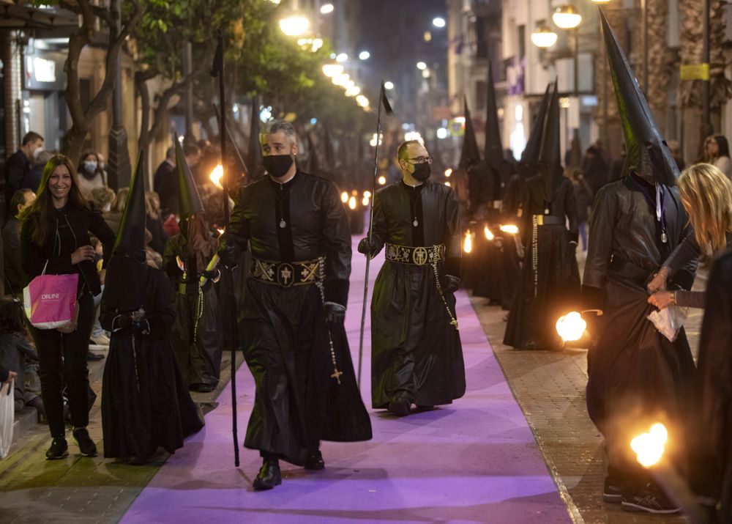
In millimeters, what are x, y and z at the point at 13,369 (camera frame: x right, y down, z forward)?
(-2431, 742, 9547)

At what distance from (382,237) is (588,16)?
40549 millimetres

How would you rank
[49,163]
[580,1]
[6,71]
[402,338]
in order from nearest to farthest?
[49,163] → [402,338] → [6,71] → [580,1]

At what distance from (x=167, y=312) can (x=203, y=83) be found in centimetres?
2672

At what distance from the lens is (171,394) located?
29.3ft

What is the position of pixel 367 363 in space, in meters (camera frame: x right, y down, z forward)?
(0.02, 0.98, 13.27)

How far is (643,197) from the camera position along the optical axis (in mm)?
7527

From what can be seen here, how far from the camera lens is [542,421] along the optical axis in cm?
992

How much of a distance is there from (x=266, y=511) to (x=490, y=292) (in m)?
10.8

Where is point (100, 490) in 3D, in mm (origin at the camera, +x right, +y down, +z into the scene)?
(-1554, 1338, 8109)

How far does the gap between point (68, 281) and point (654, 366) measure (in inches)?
149

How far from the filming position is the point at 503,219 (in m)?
14.8

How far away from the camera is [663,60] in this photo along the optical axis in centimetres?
3328

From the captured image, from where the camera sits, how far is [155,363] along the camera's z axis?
8891mm

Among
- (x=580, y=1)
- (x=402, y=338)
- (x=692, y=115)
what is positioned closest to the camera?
(x=402, y=338)

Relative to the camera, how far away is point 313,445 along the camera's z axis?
328 inches

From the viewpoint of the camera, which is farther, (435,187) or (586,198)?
(586,198)

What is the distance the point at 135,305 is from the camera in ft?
28.8

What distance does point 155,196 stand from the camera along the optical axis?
14.1 m

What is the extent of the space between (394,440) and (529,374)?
10.0 ft

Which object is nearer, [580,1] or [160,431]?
[160,431]

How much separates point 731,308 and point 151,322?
5041mm

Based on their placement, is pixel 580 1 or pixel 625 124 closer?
pixel 625 124
